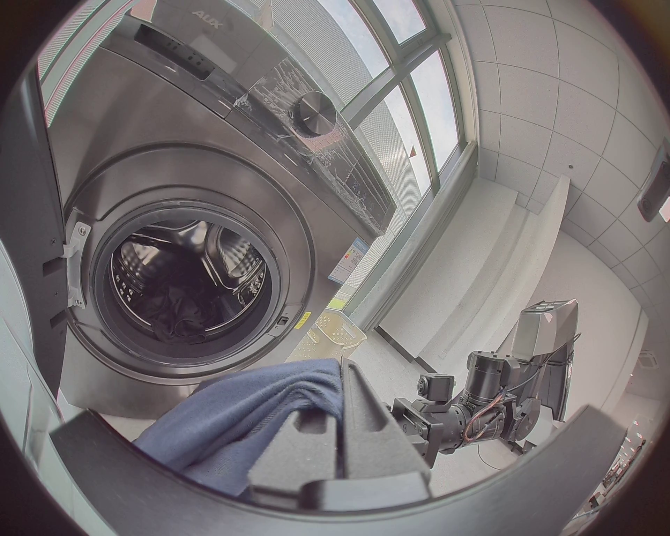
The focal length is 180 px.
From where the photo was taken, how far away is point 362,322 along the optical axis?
1971 mm

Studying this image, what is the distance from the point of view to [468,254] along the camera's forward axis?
2043mm

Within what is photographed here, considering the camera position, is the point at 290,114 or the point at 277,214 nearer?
the point at 290,114

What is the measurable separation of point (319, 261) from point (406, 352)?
232.2cm

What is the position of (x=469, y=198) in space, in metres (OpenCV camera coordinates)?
(1.959, -1.009, 2.137)

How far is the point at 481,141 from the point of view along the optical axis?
1.53 meters

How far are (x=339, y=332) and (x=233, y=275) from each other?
724 mm

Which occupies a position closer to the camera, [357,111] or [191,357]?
[191,357]

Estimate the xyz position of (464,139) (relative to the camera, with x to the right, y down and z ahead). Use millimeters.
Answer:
(1691, -1663, 1706)

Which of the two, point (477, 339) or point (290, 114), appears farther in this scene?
point (477, 339)

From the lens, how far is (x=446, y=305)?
2.06m

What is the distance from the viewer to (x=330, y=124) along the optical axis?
20.7 cm

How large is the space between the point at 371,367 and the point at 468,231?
212.9 centimetres

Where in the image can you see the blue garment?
(237, 419)

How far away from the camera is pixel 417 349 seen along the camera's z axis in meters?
2.10

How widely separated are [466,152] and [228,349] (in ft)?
9.25

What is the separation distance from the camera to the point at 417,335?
2134mm

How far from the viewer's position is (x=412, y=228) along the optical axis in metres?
1.96
